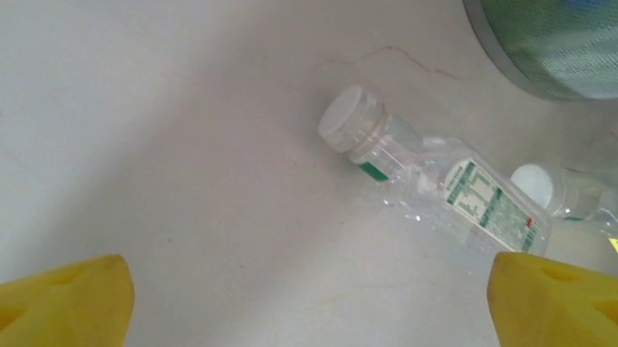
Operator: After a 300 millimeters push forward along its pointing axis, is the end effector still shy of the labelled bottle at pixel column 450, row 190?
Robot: nope
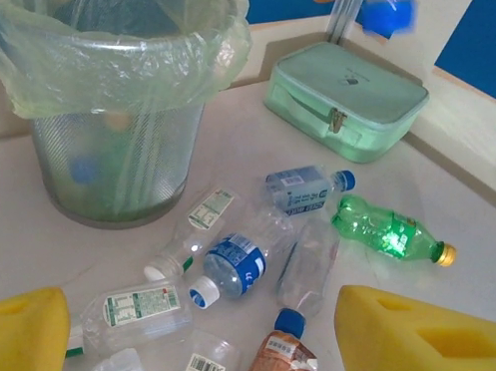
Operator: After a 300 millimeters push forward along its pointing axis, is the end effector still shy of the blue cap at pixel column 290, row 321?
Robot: nope
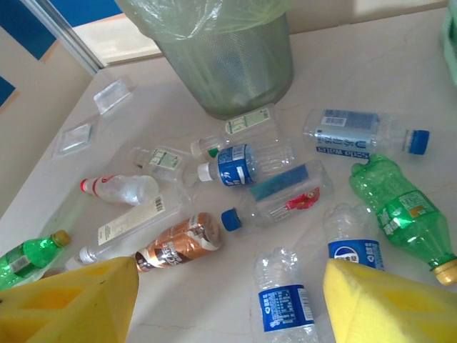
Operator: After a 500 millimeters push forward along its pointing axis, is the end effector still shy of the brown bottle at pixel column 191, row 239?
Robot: nope
